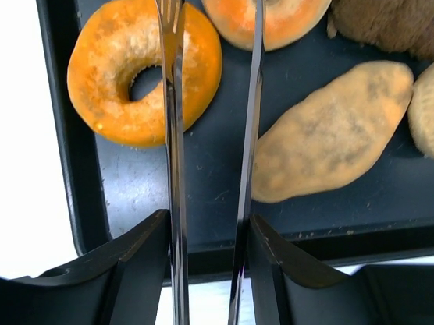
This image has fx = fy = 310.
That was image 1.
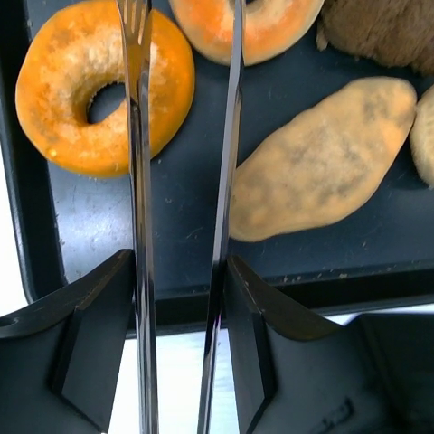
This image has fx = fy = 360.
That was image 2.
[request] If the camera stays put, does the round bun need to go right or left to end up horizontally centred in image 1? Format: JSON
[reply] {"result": "right"}
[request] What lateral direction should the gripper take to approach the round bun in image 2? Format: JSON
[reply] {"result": "left"}
